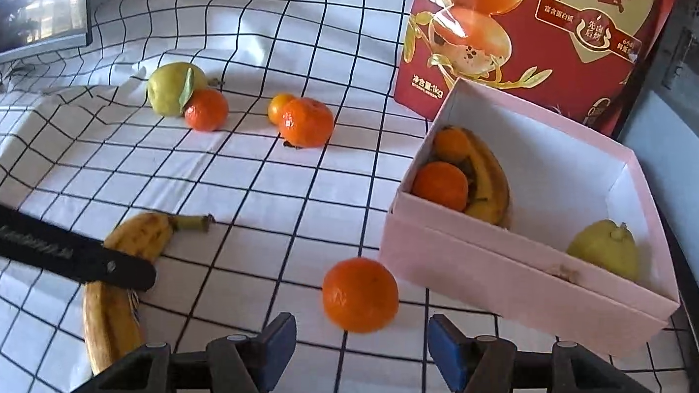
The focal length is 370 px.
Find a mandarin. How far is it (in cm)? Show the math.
Pixel: (360, 289)
Edge pixels: (322, 294), (398, 294)
Size in the image = 398 - 322 = 76 px
Real size: about 4.1 cm
Depth = focal length * real size / size in the image = 370 * 4.1 / 76 = 20.0 cm
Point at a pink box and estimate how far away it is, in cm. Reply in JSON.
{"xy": [570, 176], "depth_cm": 32.7}
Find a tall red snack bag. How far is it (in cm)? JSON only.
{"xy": [543, 3], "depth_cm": 25.3}
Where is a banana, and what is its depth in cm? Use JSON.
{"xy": [111, 327], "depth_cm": 15.9}
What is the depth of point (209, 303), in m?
0.211
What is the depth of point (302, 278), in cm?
23.2
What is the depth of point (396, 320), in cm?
21.8
